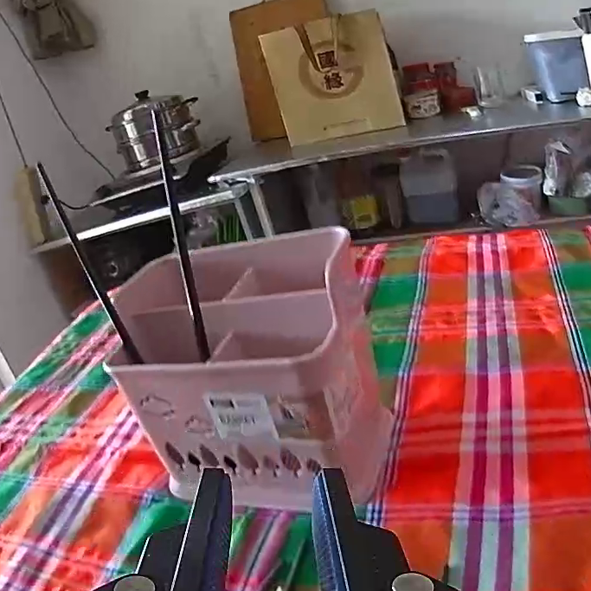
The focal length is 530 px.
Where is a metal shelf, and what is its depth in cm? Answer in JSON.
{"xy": [445, 137], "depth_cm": 102.3}
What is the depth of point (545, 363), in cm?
35.4
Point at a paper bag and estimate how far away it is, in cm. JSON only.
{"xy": [332, 76], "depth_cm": 120.8}
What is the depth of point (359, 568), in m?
0.085
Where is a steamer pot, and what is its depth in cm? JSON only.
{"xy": [132, 141], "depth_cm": 140.7}
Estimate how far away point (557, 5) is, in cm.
110.2
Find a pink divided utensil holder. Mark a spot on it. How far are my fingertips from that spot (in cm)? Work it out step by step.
Where the fingertips would meet: at (271, 499), depth ~ 12.9 cm
Pink divided utensil holder: at (260, 369), depth ~ 26.7 cm
Ahead = object depth - fingertip depth = 26.7 - 12.9 = 13.8 cm
Right of the fingertips ~ -0.4 cm
Down from the fingertips ~ -2.8 cm
Straight-line distance = sqrt(ahead**2 + right**2 + down**2) = sqrt(13.8**2 + (-0.4)**2 + (-2.8)**2) = 14.1 cm
